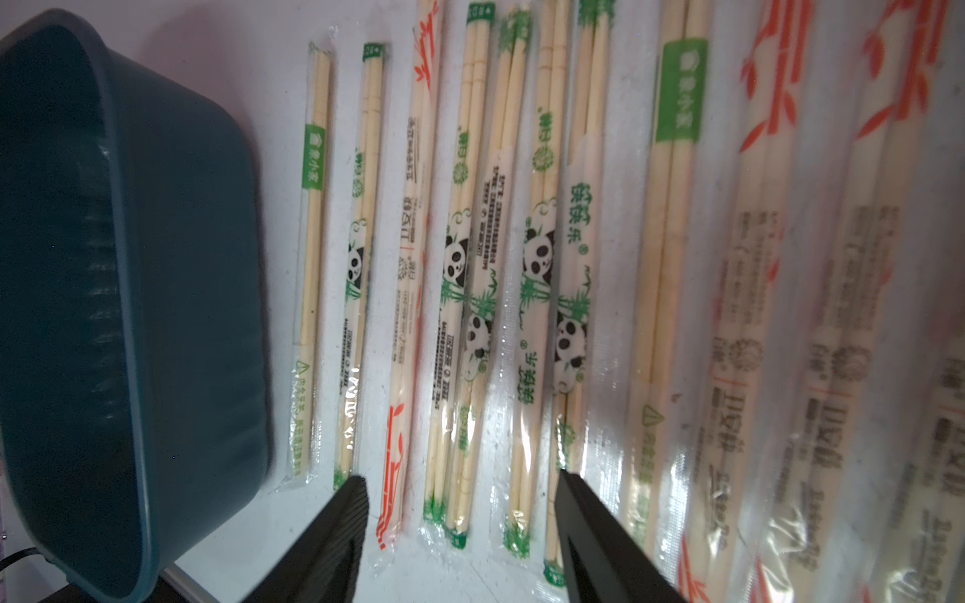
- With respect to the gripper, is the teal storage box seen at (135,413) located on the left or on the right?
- Left.
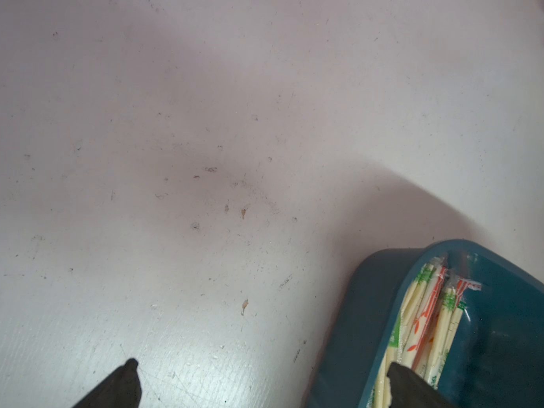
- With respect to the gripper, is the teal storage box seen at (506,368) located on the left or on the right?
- Right.
